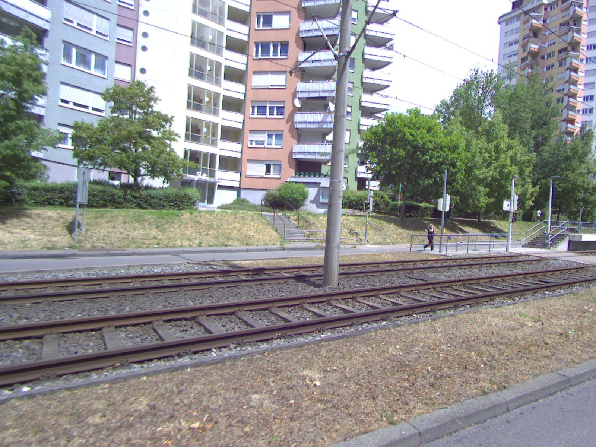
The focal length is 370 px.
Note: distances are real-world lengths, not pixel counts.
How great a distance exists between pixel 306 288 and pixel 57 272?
19.4 feet

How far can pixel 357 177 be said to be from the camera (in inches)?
1824

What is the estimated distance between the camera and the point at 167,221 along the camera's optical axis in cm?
1924

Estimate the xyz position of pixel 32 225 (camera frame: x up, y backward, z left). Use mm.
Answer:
(-78, -15752, 11062)

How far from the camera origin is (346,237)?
77.6 feet

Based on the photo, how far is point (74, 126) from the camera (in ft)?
72.3

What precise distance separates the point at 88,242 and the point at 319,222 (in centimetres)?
1343

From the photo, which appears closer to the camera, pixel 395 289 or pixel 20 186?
pixel 395 289

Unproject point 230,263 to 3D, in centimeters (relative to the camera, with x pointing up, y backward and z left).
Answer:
(-116, -1126, 204)

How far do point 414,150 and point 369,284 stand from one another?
24.6 metres

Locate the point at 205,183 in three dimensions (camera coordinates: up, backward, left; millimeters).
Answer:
(3579, -34315, 8580)

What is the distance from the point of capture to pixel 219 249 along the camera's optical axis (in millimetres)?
17065

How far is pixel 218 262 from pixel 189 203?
48.7ft

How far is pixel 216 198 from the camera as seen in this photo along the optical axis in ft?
117

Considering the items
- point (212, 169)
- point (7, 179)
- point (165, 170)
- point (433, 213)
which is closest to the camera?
point (7, 179)

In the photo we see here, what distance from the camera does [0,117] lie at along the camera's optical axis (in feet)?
48.6

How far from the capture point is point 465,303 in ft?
23.2

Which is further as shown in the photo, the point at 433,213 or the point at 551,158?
the point at 551,158

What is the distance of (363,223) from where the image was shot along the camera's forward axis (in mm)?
23975

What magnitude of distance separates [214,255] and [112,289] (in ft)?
21.9

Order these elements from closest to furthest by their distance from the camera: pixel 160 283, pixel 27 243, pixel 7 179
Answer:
pixel 160 283
pixel 27 243
pixel 7 179

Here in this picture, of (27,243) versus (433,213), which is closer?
(27,243)

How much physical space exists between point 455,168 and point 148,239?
23.0 meters
